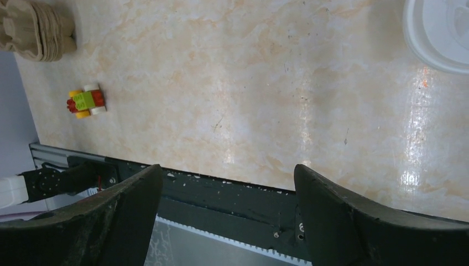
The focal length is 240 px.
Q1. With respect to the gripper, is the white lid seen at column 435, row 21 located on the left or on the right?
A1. Right.

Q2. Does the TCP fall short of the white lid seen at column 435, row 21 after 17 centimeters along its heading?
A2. No.

